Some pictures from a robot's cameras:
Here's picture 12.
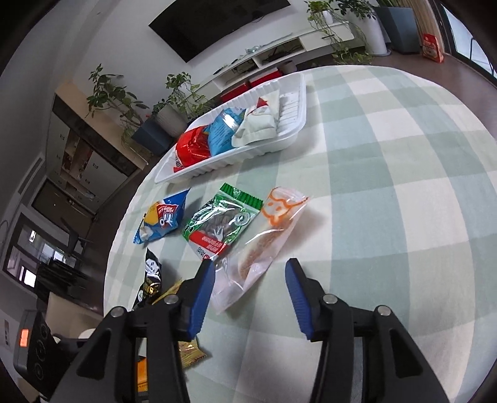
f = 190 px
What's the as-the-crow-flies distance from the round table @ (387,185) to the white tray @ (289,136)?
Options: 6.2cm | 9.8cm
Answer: 9.8cm
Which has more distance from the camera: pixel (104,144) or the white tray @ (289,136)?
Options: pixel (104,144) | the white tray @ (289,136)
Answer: pixel (104,144)
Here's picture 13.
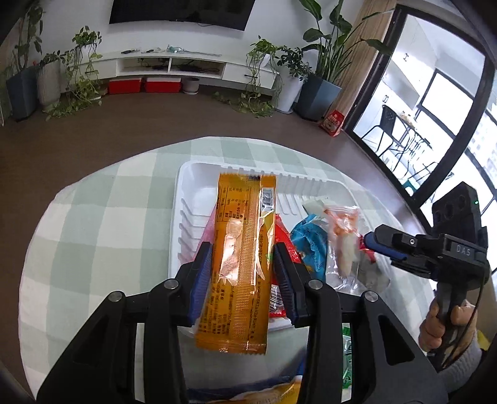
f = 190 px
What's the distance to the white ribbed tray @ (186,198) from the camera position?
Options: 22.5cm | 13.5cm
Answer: 22.5cm
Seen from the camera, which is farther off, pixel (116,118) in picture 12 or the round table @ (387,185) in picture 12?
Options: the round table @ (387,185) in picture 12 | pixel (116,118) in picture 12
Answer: pixel (116,118) in picture 12
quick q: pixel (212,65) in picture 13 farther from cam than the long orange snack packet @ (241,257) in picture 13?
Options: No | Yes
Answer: Yes
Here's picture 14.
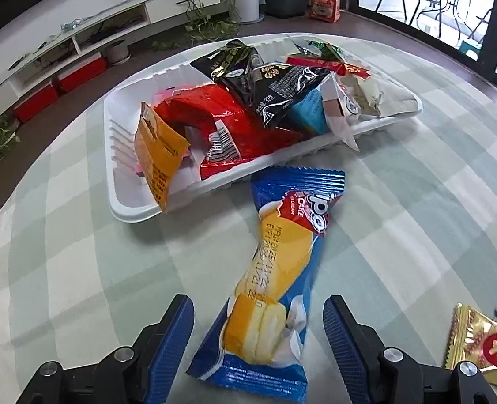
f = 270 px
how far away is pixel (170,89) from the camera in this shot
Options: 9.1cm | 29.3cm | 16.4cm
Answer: 29.3cm
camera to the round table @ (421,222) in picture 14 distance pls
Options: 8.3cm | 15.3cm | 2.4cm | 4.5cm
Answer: 15.3cm
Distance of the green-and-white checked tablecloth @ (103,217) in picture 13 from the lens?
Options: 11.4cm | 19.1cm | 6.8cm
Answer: 19.1cm
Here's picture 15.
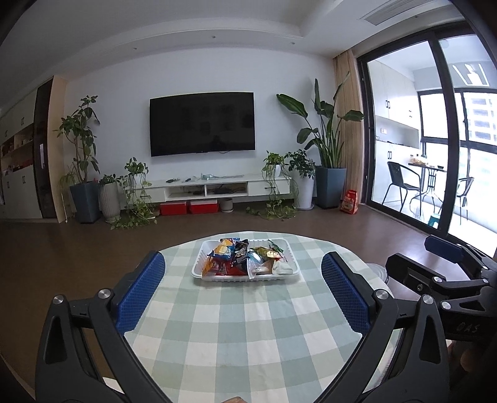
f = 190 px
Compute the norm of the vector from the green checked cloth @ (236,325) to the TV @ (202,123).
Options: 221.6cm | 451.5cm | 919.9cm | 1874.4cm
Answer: 221.6cm
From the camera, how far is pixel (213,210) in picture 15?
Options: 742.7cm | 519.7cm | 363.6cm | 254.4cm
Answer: 254.4cm
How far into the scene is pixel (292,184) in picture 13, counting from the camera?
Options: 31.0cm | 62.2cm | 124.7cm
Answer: 31.0cm
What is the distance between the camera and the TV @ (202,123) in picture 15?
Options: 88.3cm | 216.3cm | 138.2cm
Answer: 216.3cm
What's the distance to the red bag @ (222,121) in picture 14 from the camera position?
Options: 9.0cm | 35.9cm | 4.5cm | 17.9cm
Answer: 17.9cm
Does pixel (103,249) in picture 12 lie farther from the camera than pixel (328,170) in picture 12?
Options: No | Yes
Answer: Yes
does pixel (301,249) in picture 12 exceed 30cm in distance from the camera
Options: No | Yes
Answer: No
